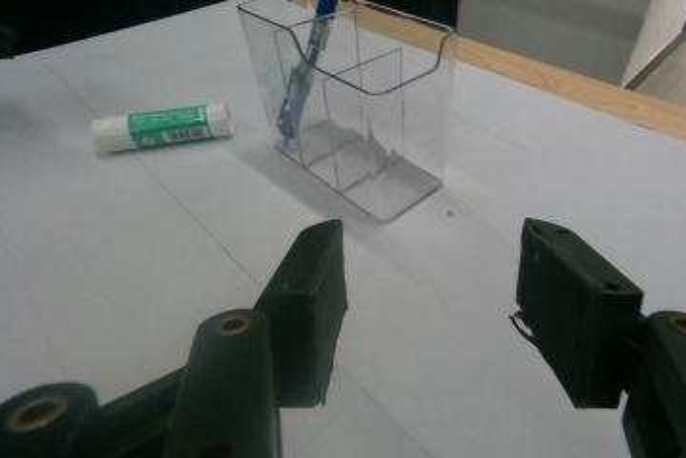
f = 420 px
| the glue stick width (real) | 2.4 cm |
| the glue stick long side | 9.5 cm |
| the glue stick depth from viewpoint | 30.6 cm |
